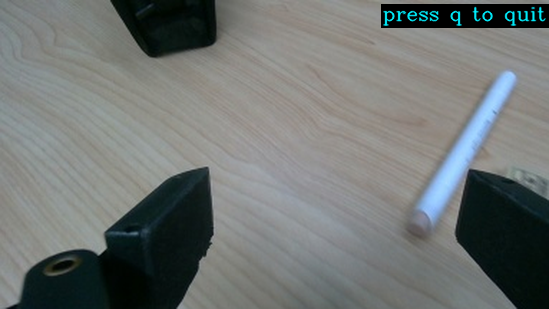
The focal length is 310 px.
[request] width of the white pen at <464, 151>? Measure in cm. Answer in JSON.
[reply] {"value_cm": 1.3}
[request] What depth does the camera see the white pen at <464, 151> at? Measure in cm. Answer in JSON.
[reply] {"value_cm": 17.3}
